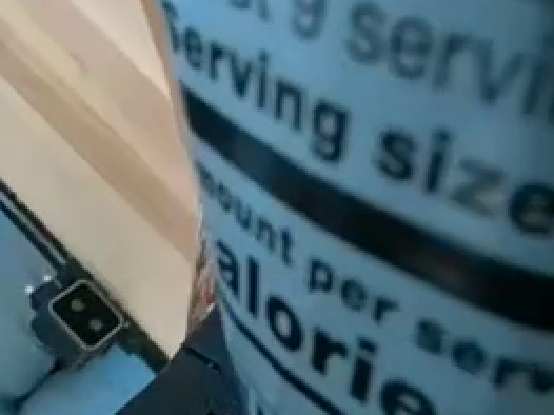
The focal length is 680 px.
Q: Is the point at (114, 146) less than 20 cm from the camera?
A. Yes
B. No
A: B
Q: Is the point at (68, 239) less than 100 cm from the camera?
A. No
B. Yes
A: B
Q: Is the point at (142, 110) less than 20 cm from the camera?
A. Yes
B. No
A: B
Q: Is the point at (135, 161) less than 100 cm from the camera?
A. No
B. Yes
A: B
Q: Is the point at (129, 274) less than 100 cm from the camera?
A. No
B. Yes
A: B
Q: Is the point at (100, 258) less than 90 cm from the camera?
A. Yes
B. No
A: A
